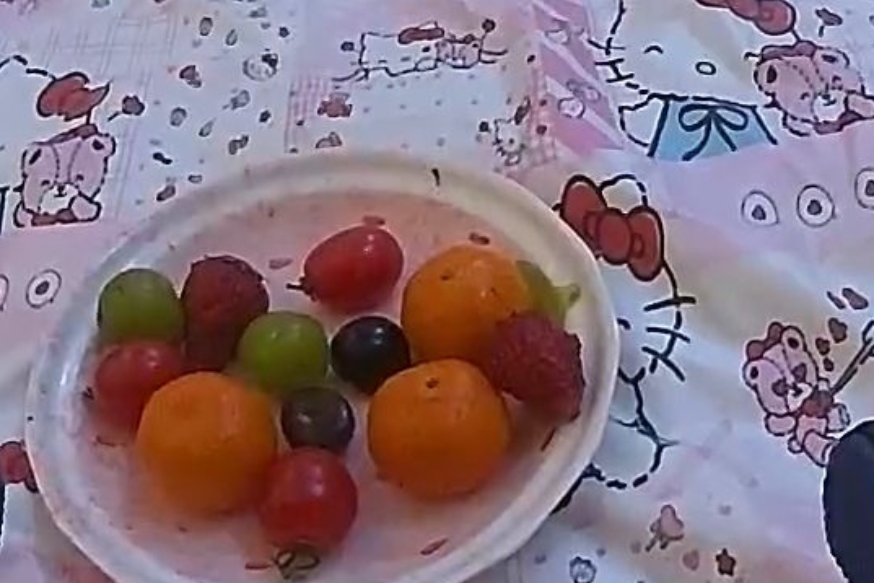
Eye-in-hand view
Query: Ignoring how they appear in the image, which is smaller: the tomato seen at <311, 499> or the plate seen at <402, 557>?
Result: The tomato
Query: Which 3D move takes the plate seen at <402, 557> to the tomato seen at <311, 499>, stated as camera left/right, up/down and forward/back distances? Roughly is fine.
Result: Left 3 cm / up 2 cm / forward 1 cm
